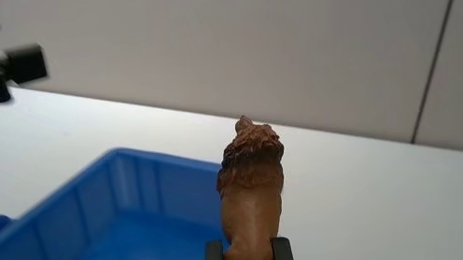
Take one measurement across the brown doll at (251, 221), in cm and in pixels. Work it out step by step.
Real span: about 2.6 cm
Opposite edges: (222, 221), (279, 221)
Span in pixels = 279 - 222 = 57 px
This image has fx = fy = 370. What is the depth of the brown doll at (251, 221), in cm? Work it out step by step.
Depth = focal length * real span / span in pixels = 370 * 2.6 / 57 = 16.9 cm
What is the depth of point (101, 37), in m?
0.616
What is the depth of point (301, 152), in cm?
51.4
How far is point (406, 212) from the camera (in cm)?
40.5
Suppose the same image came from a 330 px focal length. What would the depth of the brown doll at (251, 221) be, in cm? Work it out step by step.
Depth = focal length * real span / span in pixels = 330 * 2.6 / 57 = 15.1 cm
